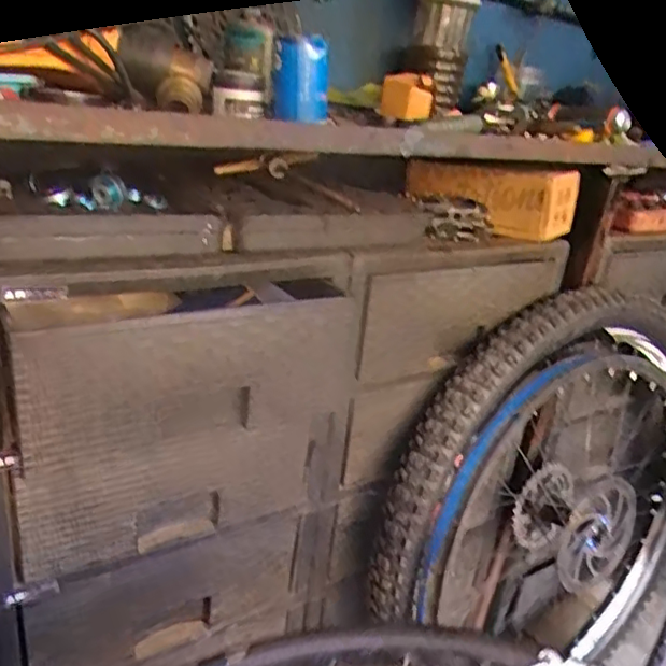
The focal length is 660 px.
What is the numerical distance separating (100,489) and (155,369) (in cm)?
14.9

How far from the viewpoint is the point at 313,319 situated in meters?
0.608

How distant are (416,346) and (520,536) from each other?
41.7cm

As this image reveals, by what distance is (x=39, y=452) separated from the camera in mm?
522

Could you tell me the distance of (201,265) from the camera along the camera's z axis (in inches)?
23.86

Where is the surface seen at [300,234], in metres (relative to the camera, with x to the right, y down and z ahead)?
(-0.031, -0.095, 0.627)

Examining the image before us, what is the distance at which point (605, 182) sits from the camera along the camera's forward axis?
34.88 inches

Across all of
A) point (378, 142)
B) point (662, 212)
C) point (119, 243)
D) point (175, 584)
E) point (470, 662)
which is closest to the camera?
point (470, 662)

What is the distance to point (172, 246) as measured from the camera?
0.581 metres

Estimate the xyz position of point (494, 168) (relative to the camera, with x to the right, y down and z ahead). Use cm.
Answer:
(21.2, -21.6, 86.0)

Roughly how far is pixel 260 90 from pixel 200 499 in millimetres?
431

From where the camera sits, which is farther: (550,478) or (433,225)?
(550,478)

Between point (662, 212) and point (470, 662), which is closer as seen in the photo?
point (470, 662)

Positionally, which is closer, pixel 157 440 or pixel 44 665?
pixel 157 440

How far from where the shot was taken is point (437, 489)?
2.574 ft

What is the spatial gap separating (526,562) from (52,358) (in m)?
0.920

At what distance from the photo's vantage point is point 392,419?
2.715 ft

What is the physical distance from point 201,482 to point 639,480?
2.667 ft

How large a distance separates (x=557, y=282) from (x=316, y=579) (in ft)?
1.696

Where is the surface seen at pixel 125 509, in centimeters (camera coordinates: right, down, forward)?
(-20.2, 17.2, 63.8)

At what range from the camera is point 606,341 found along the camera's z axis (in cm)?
94.0

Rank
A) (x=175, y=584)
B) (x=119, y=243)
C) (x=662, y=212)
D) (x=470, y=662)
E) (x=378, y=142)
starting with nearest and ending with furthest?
(x=470, y=662) < (x=119, y=243) < (x=378, y=142) < (x=175, y=584) < (x=662, y=212)

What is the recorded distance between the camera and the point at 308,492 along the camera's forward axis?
785 millimetres
